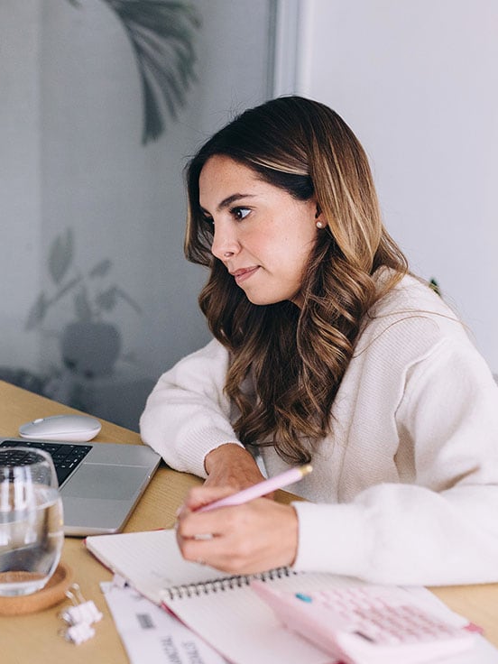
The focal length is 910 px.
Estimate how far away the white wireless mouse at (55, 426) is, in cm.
153.9
